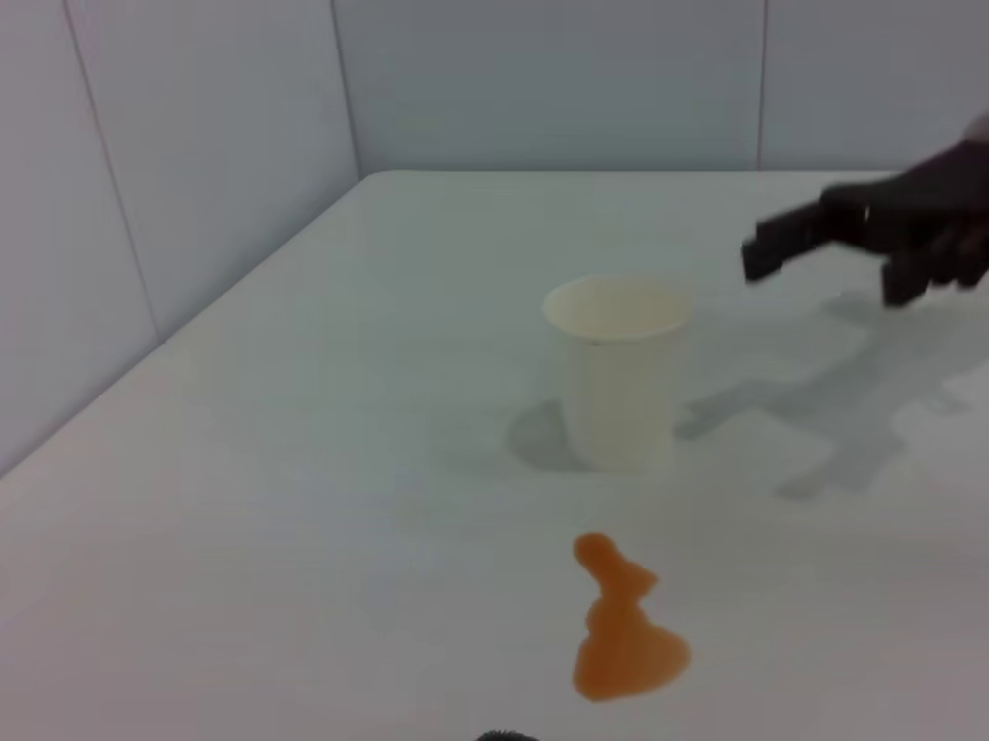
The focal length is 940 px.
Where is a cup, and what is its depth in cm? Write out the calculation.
Position in the image: (621, 371)
Edge pixels: (616, 275), (616, 471)
Span in the image = 471 - 275 = 196 px
True span ≈ 9.9 cm
Depth = focal length × true span / span in the image = 940 × 9.9 / 196 = 47.5 cm
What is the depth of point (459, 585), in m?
0.403
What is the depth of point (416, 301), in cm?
66.6
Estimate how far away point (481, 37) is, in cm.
85.8
